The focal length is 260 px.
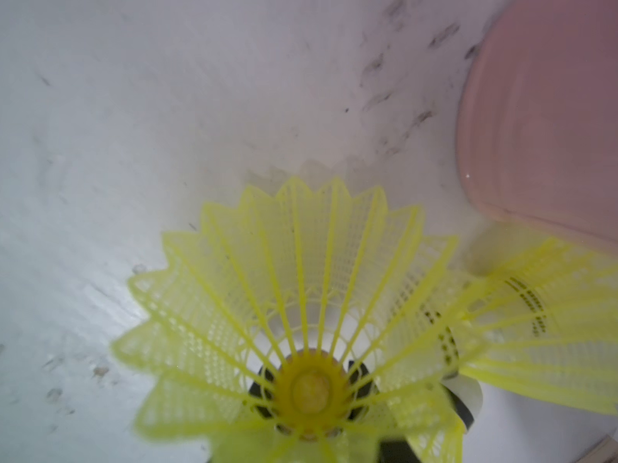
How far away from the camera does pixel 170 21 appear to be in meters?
0.066

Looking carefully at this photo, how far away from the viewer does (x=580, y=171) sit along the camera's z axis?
2.72 inches

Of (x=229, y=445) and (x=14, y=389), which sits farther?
(x=14, y=389)

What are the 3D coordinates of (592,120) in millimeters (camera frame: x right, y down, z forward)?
(72, -27, 64)

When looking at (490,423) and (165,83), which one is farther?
(490,423)

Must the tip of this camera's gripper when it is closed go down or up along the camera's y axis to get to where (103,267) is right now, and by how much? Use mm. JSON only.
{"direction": "up", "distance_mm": 39}

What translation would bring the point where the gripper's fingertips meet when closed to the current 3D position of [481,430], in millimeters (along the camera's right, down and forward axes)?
(124, 87, 92)

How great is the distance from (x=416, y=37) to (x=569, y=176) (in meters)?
0.061

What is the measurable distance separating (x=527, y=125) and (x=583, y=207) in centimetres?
2.7

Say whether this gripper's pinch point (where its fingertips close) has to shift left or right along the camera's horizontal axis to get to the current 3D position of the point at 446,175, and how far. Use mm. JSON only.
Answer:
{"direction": "right", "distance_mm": 55}

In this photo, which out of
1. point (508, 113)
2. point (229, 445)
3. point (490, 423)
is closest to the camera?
point (229, 445)

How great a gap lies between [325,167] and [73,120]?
0.230 ft

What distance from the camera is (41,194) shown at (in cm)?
7.0

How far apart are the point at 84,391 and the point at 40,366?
0.050ft

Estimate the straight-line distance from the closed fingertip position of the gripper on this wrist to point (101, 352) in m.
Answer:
0.072

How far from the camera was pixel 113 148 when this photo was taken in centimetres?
7.1

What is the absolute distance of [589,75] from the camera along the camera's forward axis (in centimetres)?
6.4

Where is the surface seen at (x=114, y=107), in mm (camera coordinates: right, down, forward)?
(-51, -30, 68)

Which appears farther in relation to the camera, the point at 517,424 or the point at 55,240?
the point at 517,424

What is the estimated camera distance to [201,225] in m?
0.084

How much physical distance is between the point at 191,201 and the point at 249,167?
2.0 cm

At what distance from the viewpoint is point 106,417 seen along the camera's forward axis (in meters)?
0.096

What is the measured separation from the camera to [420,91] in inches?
3.61

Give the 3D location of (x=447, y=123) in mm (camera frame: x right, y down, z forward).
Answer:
(54, -39, 99)

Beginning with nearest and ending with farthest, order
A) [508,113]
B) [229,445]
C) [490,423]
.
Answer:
1. [229,445]
2. [508,113]
3. [490,423]

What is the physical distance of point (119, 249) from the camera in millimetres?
79
